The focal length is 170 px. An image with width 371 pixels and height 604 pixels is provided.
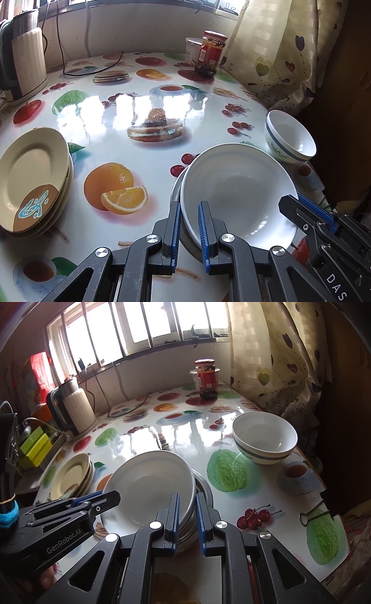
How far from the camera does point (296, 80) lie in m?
0.537

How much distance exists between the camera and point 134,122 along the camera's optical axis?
26.0 centimetres

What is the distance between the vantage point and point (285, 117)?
10.90 inches

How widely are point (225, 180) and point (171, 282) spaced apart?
118 millimetres

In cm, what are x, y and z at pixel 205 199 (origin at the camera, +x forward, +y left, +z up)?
(14.4, -1.8, -4.4)

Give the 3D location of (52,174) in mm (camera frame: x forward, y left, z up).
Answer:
(143, 155, -23)

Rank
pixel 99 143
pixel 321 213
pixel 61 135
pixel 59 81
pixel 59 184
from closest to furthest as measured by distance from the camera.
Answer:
pixel 321 213 < pixel 59 184 < pixel 61 135 < pixel 99 143 < pixel 59 81

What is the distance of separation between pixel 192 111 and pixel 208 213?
0.798ft

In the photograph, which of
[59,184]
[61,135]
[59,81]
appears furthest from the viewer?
[59,81]

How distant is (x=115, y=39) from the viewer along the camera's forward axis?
459mm

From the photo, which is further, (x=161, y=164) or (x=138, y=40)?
(x=138, y=40)

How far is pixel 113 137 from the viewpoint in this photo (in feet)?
0.755

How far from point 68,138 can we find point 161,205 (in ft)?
0.594

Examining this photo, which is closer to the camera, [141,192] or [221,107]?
[141,192]

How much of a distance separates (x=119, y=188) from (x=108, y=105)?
17.3 centimetres

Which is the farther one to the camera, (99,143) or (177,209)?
(99,143)

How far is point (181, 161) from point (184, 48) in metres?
0.553

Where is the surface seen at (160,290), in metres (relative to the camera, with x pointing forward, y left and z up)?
(0.118, 0.025, -0.135)

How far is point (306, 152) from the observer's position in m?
0.241

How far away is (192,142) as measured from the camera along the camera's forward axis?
0.256 m

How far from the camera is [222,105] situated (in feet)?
1.162

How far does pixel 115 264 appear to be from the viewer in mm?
58

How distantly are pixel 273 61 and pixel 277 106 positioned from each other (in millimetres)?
177
